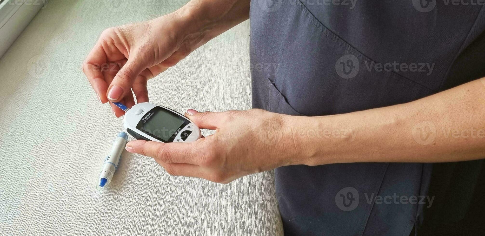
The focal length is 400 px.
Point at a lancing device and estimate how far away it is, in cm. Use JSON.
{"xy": [112, 161], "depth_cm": 53.4}
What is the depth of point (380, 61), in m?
0.419
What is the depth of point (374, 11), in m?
0.411
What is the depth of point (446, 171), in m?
0.491
